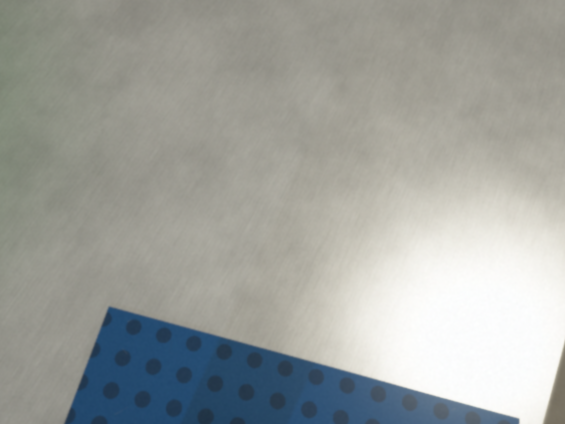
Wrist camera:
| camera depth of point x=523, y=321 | 34 centimeters |
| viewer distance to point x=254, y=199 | 36 centimeters |
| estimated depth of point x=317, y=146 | 38 centimeters |
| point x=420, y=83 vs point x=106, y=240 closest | point x=106, y=240 |
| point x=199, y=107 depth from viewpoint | 39 centimeters |
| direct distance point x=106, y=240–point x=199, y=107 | 12 centimeters |
